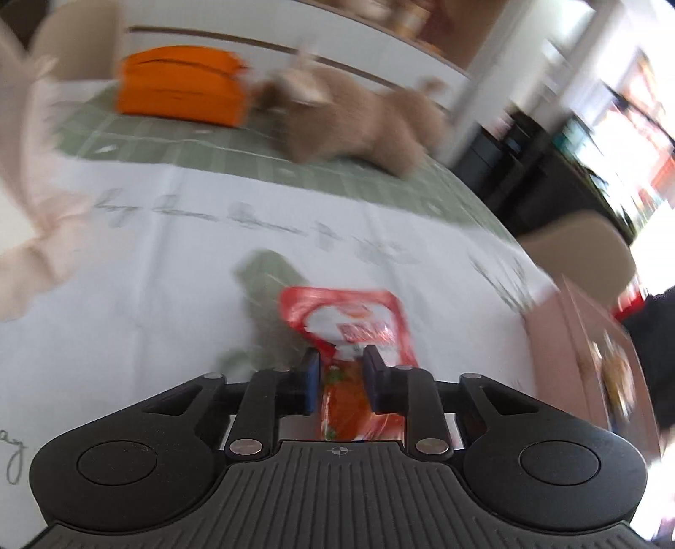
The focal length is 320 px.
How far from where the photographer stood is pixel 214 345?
0.532ft

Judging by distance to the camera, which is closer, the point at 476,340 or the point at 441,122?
the point at 476,340

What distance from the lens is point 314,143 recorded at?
30.8 centimetres

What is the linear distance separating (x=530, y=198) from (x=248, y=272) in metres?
2.403

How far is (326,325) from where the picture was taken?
0.474 ft

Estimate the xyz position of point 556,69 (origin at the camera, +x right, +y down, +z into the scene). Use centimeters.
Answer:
(153.6, -146.7, 143.6)

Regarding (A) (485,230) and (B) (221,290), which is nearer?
(B) (221,290)

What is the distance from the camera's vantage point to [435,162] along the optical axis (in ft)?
1.714

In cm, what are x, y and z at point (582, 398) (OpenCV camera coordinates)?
(20.4, 9.9, 18.9)

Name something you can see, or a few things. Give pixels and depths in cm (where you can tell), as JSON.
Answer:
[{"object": "red foil snack pouch", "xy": [349, 325], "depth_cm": 14.5}, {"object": "beige chair", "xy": [581, 249], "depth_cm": 83.5}, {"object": "pink box", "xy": [591, 338]}]

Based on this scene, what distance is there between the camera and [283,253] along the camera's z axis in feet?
0.749

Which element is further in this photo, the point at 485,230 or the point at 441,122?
the point at 485,230

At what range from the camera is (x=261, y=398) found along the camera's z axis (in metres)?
0.078

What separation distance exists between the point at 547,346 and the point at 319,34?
1.105 meters

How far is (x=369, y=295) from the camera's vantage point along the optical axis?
0.161 meters

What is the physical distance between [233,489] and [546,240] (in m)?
1.217

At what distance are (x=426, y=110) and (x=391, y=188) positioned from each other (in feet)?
0.387

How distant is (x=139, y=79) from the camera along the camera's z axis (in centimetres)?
23.6
